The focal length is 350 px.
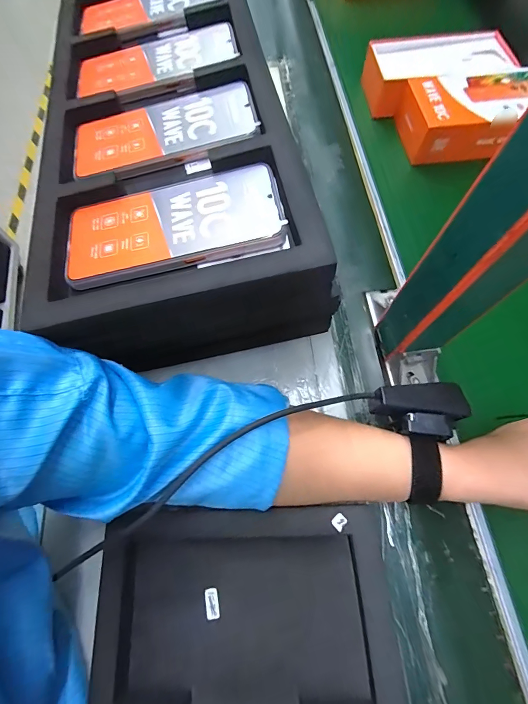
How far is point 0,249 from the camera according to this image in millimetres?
1140

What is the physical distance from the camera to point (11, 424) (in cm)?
19.6

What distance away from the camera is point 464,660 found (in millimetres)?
285

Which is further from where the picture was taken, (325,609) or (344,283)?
(344,283)

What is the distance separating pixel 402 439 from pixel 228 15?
0.450 m

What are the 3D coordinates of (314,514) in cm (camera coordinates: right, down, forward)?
(3.9, 12.8, 28.8)

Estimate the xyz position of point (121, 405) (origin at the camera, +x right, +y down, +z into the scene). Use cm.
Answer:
(-10.5, 3.9, 25.0)

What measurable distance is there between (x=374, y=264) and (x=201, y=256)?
0.238m

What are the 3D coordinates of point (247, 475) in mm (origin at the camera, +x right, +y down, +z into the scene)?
(-13, 91, 263)

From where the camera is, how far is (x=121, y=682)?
0.284 metres

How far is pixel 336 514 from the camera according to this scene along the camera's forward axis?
0.286m

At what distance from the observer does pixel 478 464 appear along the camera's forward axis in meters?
0.270

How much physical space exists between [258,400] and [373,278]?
0.708 feet

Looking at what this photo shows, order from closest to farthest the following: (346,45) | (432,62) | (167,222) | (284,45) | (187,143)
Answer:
(167,222) → (187,143) → (432,62) → (284,45) → (346,45)

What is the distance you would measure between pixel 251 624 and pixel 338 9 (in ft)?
3.252

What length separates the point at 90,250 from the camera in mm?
260

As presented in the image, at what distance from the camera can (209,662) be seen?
0.280 m

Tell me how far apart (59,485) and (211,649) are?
179 millimetres

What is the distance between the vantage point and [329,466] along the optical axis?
275mm

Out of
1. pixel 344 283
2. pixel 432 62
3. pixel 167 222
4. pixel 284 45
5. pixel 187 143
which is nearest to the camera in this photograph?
pixel 167 222

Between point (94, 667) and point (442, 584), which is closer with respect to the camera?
point (94, 667)

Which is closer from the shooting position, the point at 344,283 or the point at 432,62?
the point at 344,283
